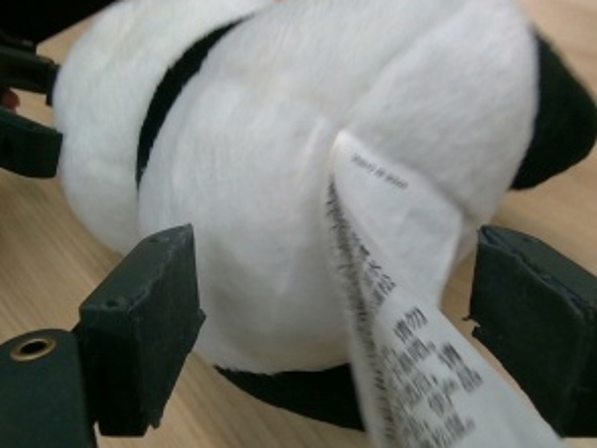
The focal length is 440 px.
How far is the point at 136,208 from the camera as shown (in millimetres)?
176

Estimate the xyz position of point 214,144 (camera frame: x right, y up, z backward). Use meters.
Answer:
(-0.024, 0.023, -0.127)

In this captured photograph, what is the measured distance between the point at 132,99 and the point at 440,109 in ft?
0.376

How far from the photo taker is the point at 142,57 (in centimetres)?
16.6

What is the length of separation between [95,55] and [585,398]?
196 millimetres

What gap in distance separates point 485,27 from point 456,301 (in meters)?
0.129

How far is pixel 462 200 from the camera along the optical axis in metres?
0.118

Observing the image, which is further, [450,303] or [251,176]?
[450,303]

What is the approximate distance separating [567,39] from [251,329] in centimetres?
31.6

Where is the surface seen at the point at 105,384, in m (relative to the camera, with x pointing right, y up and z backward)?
(-0.030, -0.025, -0.067)

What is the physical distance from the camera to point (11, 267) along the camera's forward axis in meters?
0.265

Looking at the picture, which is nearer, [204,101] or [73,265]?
[204,101]

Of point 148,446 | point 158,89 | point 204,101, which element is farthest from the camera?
point 148,446

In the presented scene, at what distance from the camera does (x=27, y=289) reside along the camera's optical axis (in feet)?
0.827

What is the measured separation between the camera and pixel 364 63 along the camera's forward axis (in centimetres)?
11.2

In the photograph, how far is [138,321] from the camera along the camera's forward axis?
0.066 meters

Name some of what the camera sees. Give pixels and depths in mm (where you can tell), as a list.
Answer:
- white printed label [398,329]
- plush [277,168]: 116 mm

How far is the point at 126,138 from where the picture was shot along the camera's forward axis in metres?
0.167
